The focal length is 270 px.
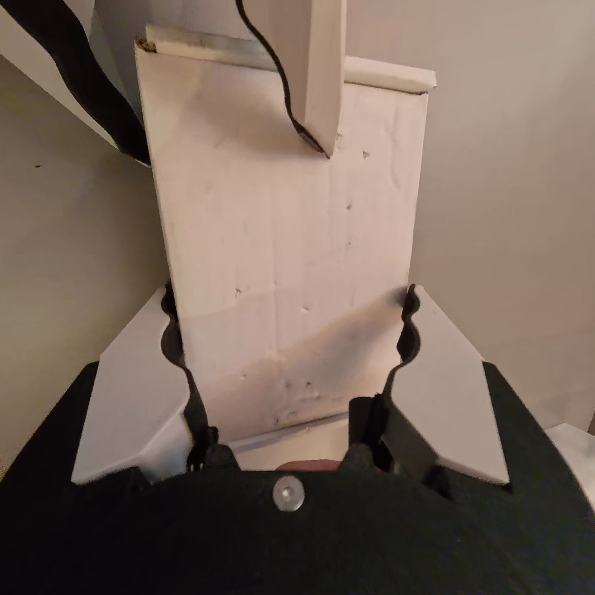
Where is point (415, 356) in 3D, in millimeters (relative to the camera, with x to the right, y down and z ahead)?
(37, 19, 86)

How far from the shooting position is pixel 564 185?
0.744 ft

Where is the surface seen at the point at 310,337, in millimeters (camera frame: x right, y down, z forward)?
(6, 18, 122)

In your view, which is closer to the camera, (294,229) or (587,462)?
(294,229)

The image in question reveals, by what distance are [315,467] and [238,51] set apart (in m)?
0.14

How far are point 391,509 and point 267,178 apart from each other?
10.0cm

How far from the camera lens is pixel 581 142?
0.725 feet

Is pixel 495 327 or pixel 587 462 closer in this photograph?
pixel 495 327

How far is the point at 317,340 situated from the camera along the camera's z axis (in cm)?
12.3

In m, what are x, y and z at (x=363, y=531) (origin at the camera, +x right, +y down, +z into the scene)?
(0.011, 0.039, 0.044)

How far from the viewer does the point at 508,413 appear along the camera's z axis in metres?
0.07

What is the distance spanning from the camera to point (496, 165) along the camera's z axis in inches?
7.83

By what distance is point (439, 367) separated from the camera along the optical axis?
81 mm

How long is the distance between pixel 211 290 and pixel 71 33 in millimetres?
84

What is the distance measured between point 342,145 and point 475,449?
0.345 feet

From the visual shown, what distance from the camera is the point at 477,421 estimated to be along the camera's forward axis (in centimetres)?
6.7

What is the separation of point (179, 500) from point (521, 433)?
0.08m

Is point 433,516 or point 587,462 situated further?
point 587,462

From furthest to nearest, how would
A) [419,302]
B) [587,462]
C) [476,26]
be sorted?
[587,462], [476,26], [419,302]

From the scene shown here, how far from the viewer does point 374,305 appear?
0.13 m

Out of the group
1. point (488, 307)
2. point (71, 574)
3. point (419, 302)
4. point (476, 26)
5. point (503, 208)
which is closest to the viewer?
point (71, 574)

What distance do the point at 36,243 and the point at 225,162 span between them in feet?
0.33

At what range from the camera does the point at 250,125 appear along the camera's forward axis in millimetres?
93
